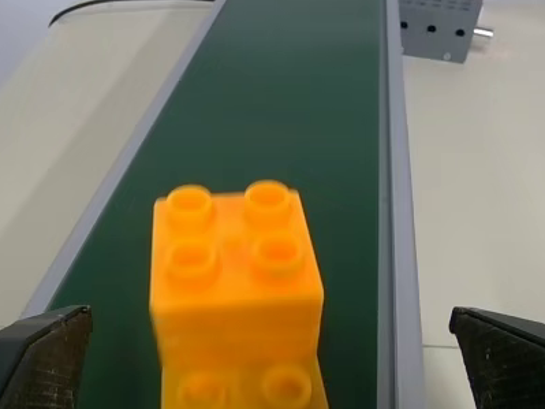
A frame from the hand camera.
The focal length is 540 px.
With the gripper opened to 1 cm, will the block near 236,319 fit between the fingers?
No

